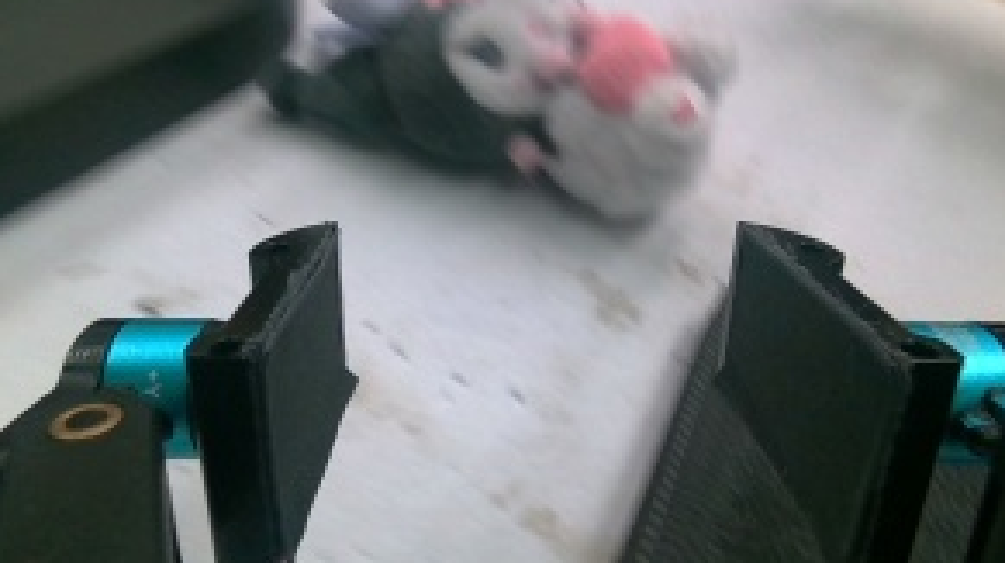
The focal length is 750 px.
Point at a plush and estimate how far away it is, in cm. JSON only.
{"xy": [467, 70], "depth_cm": 20.4}
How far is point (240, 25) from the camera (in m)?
0.227
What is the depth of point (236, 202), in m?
0.208
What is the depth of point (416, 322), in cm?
18.8
